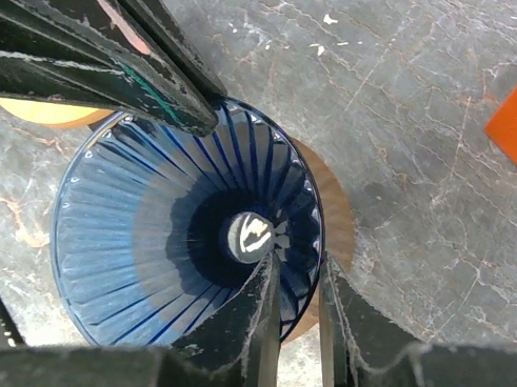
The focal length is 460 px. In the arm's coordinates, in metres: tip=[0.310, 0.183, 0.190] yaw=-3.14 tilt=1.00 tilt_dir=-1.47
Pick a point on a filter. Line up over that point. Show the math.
Filter: pixel (178, 202)
Going straight down, the gripper lands at: (300, 265)
Offset right in the picture ≈ -0.060 m
Offset up in the picture ≈ 0.027 m
Picture right, in the arm's axes = (cos(yaw), sin(yaw)) = (cos(-3.14), sin(-3.14)) = (-1.000, -0.002)
Picture up, in the arm's axes = (-sin(yaw), cos(yaw)) = (0.002, -1.000)
Move = offset right × picture right + offset up × picture up = -0.060 × (-1.000, -0.002) + 0.027 × (0.002, -1.000) = (0.060, -0.027) m
Target = tip + move = (0.310, 0.183) + (0.060, -0.027) = (0.370, 0.156) m
Distance to move = √(0.060² + (-0.027)²) = 0.066 m
Lined up to begin with (within 0.02 m)? 0.066 ≥ 0.02, so no
